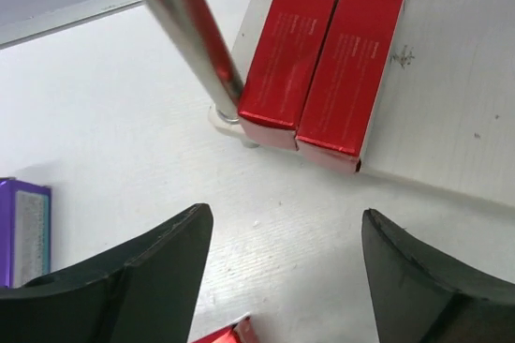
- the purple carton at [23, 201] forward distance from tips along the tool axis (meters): 0.09
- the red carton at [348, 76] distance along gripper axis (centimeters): 11
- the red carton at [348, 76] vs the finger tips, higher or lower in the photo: higher
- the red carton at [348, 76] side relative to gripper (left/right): right
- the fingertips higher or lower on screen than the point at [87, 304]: higher
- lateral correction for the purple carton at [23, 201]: left
